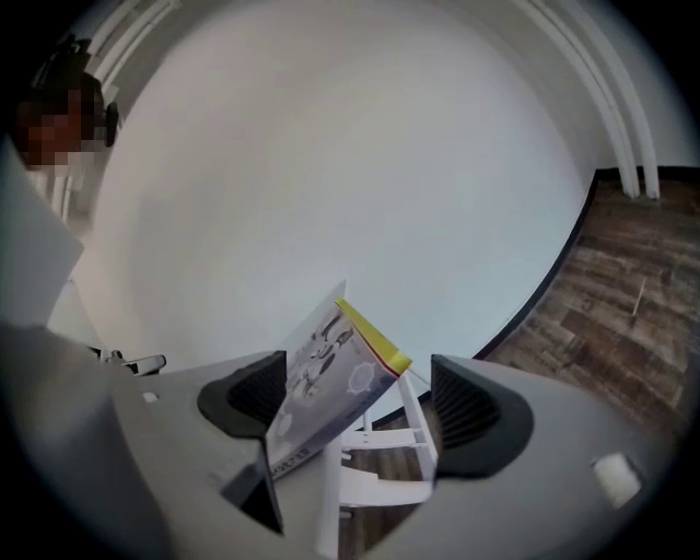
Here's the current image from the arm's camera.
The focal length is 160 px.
Prompt: depth of pixel (308, 124)
[centimeters] Return JSON.
Response: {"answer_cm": 40.4}

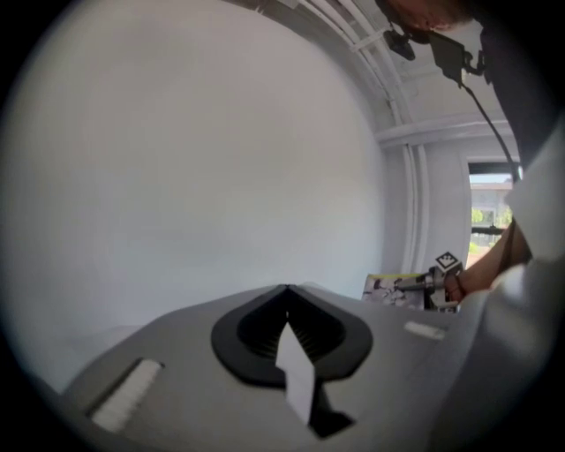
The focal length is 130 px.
Prompt: depth of pixel (169, 290)
[centimeters] Return JSON.
Response: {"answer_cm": 29.8}

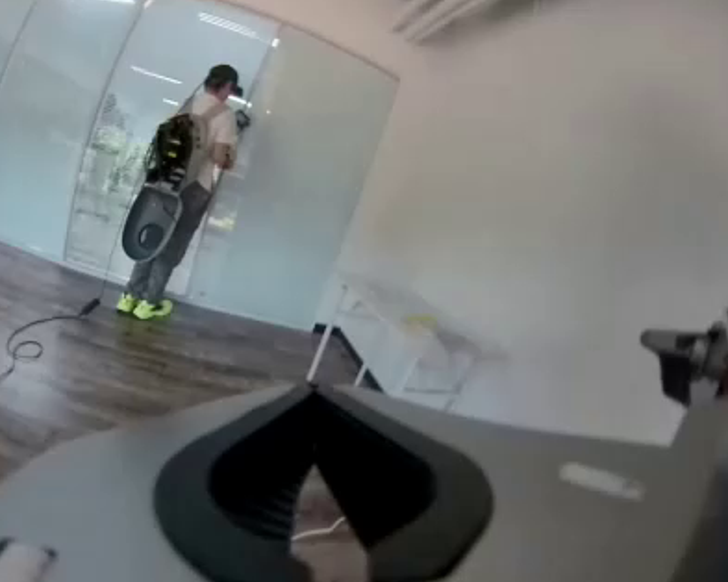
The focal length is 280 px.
Prompt: depth of pixel (202, 126)
[centimeters] Return JSON.
Response: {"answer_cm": 119.5}

